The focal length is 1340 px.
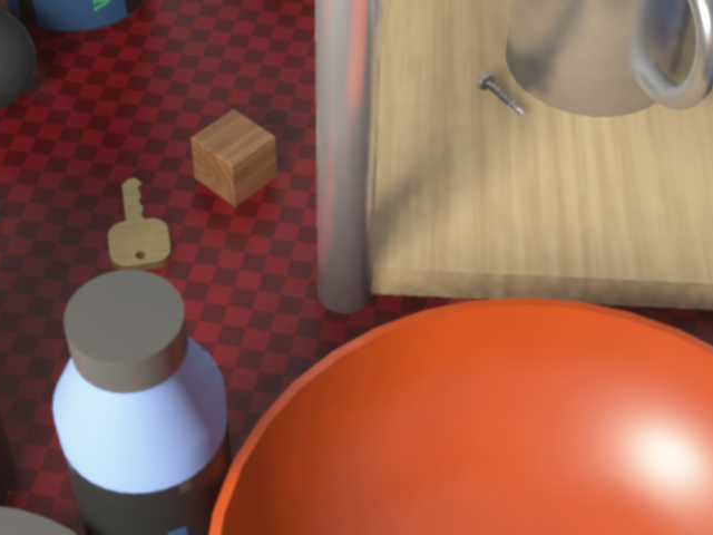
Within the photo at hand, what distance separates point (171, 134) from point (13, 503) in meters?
0.177

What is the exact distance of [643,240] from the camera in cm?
49.2

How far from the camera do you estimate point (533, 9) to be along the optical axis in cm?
51.6

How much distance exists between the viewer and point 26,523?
374 millimetres

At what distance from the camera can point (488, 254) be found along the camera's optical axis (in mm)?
486

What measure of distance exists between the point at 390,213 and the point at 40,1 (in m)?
0.188

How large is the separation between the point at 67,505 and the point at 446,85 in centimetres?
23.0

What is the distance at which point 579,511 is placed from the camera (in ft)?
1.402

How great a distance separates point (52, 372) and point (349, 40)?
6.50 inches

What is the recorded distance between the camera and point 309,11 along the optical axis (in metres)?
0.599

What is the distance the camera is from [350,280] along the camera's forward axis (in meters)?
0.472

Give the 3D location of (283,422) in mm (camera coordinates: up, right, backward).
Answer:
(-46, -22, -394)

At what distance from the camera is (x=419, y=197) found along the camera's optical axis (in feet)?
1.656

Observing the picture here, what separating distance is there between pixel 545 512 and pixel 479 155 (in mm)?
154

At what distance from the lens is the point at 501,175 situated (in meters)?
0.513

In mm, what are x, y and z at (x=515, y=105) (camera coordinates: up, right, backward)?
(65, 63, -532)

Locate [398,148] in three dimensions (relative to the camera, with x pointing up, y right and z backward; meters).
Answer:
(0.046, 0.016, -0.522)
